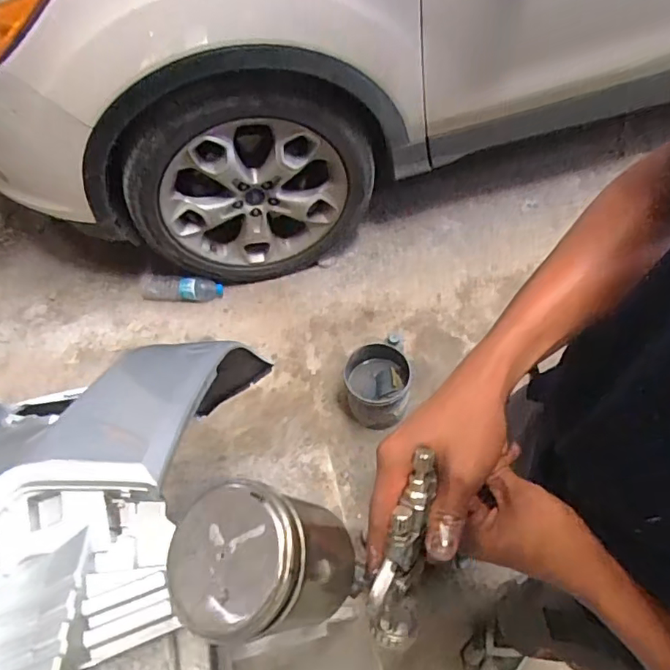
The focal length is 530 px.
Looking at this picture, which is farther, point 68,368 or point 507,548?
point 68,368

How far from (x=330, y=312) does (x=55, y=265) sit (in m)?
1.02

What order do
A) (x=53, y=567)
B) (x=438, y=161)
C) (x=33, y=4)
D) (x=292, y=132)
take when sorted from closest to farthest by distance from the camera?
(x=53, y=567) < (x=33, y=4) < (x=292, y=132) < (x=438, y=161)

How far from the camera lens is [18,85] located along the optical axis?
3.669ft

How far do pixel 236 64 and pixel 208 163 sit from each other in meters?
0.30

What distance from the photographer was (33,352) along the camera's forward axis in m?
1.70

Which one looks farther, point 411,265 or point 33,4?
point 411,265

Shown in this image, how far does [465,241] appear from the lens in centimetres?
180.4

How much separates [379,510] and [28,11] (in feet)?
4.18

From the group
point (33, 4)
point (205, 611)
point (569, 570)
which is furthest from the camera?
point (33, 4)

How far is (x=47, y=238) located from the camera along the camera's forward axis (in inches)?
80.04

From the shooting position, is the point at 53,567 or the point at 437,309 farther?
the point at 437,309

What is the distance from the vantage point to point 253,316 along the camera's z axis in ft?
5.41

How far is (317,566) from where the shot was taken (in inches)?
12.55

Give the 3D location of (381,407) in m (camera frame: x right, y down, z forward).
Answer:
(0.119, 0.188, 1.359)

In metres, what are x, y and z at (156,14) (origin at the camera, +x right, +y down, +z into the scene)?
(-0.396, -0.709, 1.173)

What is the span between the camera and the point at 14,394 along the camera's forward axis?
1.66 meters

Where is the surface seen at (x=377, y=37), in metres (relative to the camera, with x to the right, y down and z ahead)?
(0.097, -0.682, 1.231)

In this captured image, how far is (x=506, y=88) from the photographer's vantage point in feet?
4.62

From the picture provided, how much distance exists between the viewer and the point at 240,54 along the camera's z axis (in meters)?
1.09

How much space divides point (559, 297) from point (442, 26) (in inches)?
44.69

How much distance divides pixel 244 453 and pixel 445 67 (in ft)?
3.70

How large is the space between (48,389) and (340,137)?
122.4cm
